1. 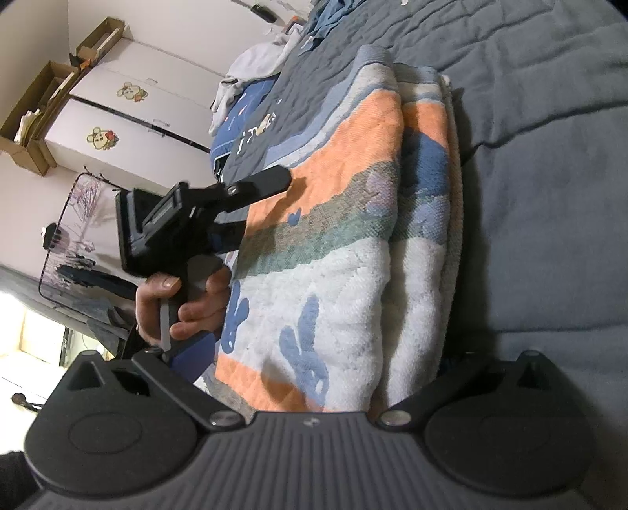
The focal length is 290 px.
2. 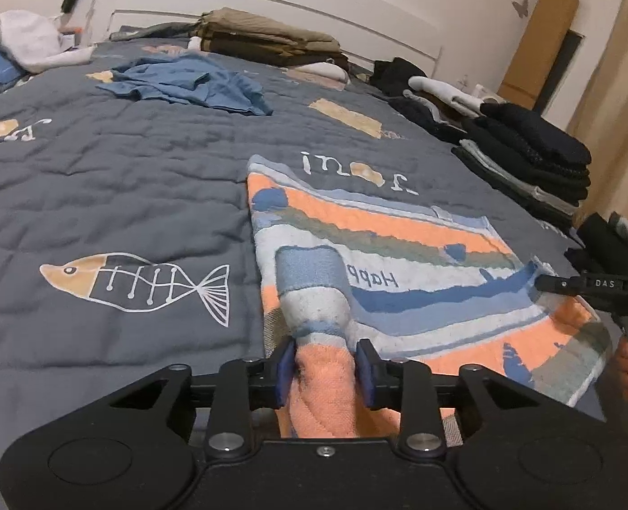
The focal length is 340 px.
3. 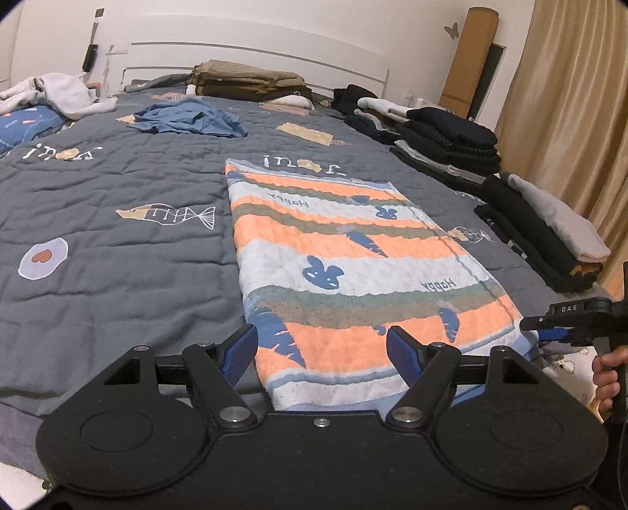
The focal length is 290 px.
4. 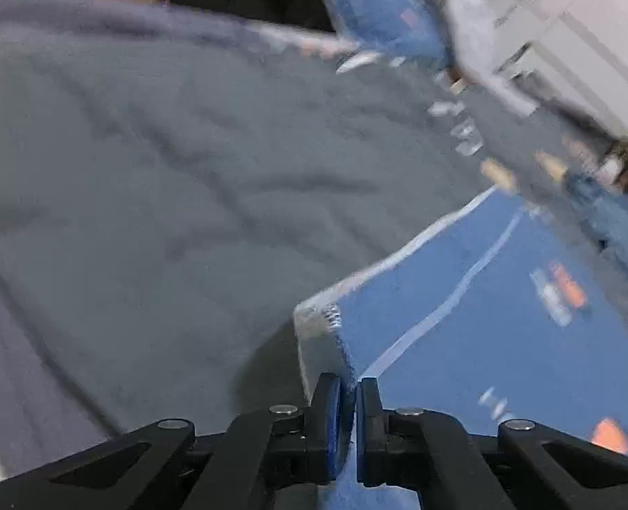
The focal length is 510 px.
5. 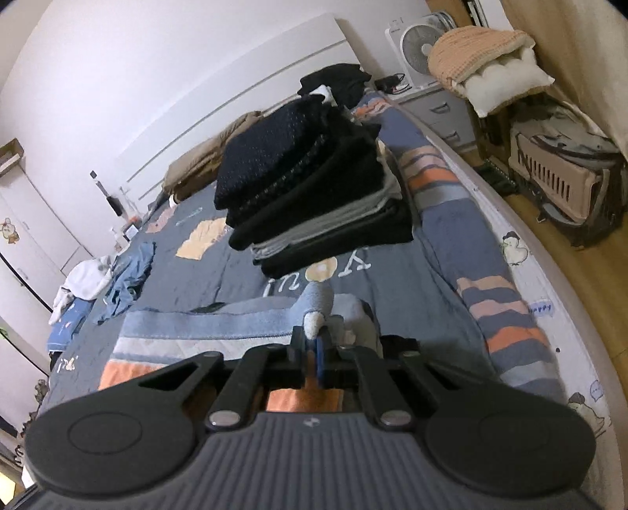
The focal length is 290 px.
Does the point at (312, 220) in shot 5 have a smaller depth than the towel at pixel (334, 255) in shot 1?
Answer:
No
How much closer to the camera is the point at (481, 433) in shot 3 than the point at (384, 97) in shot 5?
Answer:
104.5 centimeters
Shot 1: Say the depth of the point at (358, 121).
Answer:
Roughly 13.4 centimeters
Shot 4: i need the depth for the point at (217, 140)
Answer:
Roughly 27.2 centimeters
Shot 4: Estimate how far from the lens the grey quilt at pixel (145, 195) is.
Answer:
Roughly 22.3 centimeters
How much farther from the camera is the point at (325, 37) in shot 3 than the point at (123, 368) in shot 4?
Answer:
130.3 centimeters
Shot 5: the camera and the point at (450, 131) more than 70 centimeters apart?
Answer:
Yes
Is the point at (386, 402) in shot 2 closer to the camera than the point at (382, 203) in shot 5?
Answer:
Yes
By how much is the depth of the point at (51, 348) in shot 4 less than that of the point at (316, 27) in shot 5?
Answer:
93.5 centimeters
